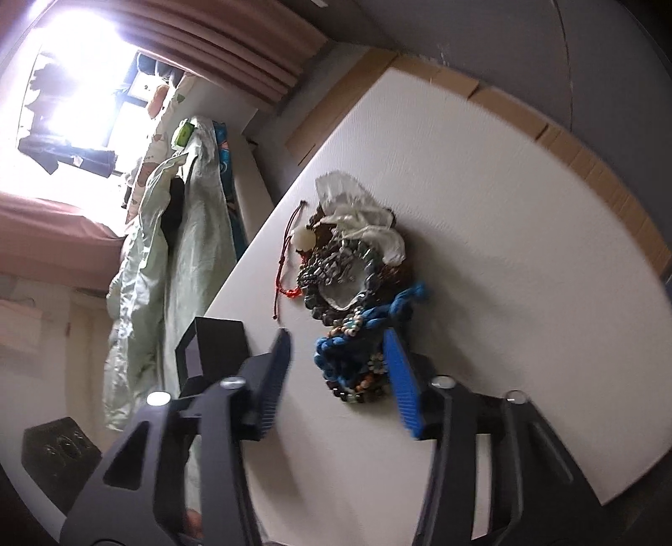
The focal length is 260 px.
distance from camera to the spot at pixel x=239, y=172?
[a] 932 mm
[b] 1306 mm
[a]
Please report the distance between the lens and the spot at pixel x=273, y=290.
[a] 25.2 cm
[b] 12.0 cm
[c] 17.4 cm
[a]
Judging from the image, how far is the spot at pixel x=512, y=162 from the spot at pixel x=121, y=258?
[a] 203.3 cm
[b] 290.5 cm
[a]
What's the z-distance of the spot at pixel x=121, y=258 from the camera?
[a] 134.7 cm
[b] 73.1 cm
[a]
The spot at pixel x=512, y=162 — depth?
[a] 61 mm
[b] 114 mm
[b]
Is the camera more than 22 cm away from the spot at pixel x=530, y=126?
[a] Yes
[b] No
[a]
